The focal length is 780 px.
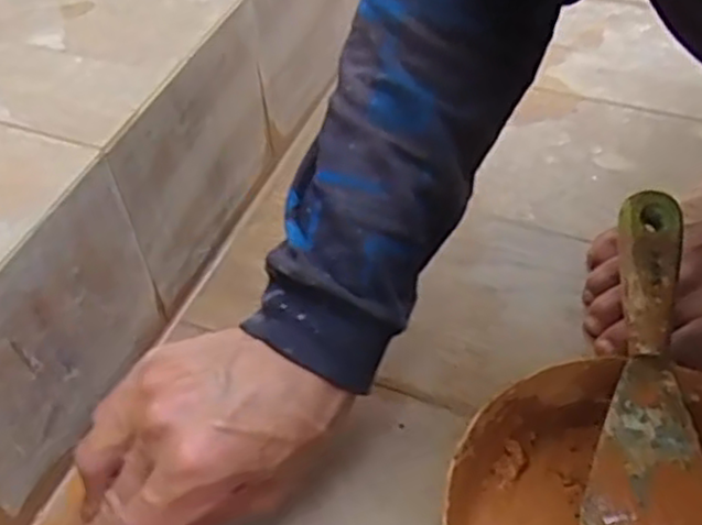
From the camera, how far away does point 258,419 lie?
0.325 metres

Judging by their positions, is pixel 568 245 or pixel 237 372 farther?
pixel 568 245

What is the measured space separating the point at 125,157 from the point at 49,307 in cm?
8.3

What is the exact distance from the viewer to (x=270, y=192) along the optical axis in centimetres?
55.0

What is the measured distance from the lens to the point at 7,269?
32.7 centimetres

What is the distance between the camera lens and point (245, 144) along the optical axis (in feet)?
1.663

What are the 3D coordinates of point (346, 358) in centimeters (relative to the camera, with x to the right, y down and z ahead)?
(-0.2, 4.4, 35.3)

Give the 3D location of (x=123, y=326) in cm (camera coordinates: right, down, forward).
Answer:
(-12.5, 3.5, 42.5)

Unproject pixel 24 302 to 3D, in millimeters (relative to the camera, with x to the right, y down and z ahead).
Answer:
(-146, 18, 343)

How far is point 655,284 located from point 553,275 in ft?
0.329

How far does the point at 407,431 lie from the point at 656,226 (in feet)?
0.559

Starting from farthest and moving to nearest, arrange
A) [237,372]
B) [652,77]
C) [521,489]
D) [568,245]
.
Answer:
[652,77]
[568,245]
[521,489]
[237,372]

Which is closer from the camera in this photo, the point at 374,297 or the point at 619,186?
the point at 374,297

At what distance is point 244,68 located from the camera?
0.481 metres

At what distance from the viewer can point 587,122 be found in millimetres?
588

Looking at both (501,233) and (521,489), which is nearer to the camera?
(521,489)

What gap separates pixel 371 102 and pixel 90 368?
0.661 ft

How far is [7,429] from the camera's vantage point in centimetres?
35.5

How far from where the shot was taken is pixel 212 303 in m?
0.486

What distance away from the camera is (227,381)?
335 millimetres

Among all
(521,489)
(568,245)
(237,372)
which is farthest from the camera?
(568,245)

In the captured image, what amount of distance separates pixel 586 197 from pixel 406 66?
242 mm

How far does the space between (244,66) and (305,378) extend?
227 mm
